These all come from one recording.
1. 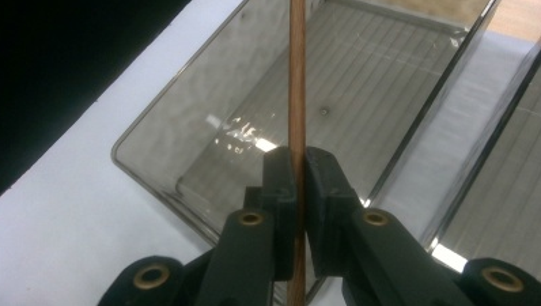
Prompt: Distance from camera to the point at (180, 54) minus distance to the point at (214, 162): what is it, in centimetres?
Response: The gap is 7.2 cm.

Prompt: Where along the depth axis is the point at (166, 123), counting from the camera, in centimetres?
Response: Looks like 22.0 cm.

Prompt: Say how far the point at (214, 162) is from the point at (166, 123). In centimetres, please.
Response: Just about 5.7 cm.

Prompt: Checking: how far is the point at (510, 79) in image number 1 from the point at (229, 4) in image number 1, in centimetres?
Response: Straight line: 28.7 cm.

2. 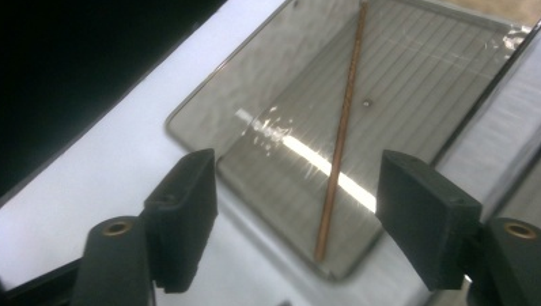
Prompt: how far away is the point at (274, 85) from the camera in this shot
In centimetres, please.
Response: It's about 27.3 cm away.

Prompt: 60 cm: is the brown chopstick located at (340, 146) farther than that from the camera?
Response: No.

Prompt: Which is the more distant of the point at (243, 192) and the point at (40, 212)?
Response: The point at (40, 212) is the more distant one.

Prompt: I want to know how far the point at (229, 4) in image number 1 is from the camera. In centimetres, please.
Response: It's 34.4 cm away.

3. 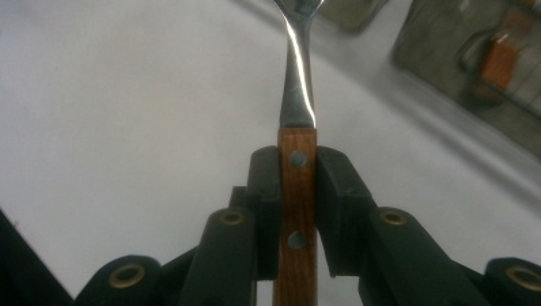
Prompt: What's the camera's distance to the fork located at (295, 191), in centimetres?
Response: That's 8.8 cm.

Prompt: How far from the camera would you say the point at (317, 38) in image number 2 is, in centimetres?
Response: Looks like 28.0 cm.

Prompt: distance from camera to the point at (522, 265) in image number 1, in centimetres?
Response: Roughly 17.5 cm.

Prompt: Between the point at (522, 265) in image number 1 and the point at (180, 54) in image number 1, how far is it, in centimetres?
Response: Looks like 34.5 cm.

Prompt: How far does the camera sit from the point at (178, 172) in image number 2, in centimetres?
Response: The depth is 8.3 cm.

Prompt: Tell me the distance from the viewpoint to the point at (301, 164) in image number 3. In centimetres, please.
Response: 8.9 cm from the camera.

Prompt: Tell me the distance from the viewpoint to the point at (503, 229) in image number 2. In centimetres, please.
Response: Its depth is about 6.4 cm.

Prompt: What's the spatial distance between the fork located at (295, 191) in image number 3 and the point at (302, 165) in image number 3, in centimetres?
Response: Straight line: 0.8 cm.

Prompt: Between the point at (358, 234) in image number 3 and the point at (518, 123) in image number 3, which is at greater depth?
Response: It would be the point at (518, 123) in image number 3.

